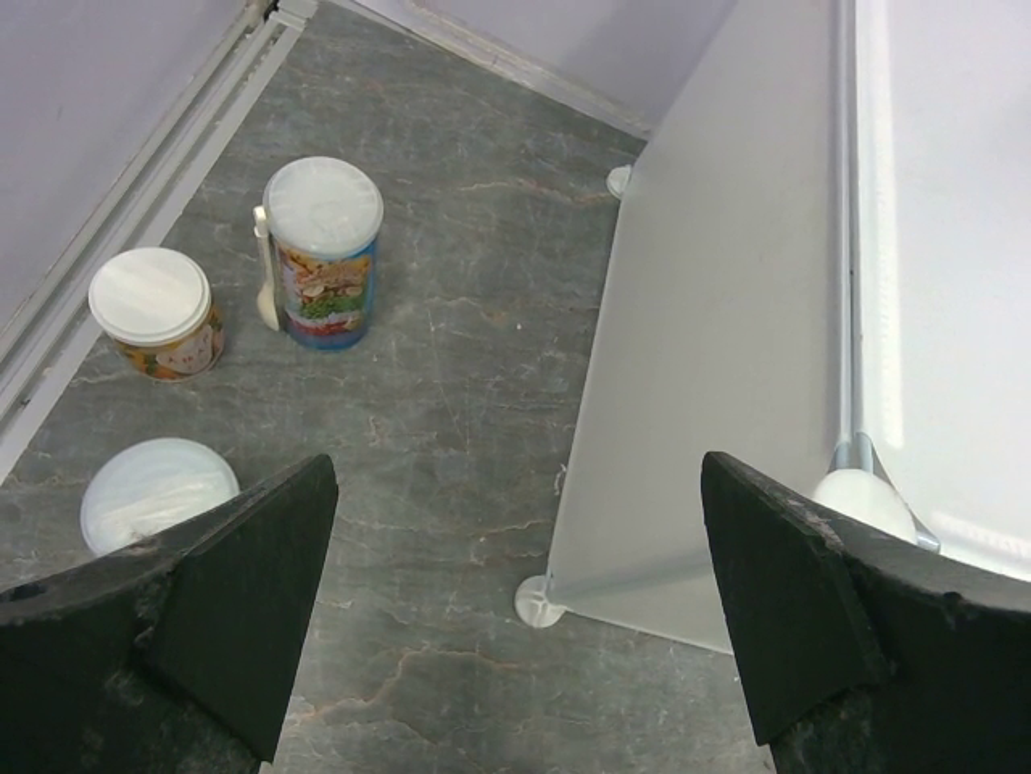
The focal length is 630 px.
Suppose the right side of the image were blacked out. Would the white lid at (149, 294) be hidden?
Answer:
no
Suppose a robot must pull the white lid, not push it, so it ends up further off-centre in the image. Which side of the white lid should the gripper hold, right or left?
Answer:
left
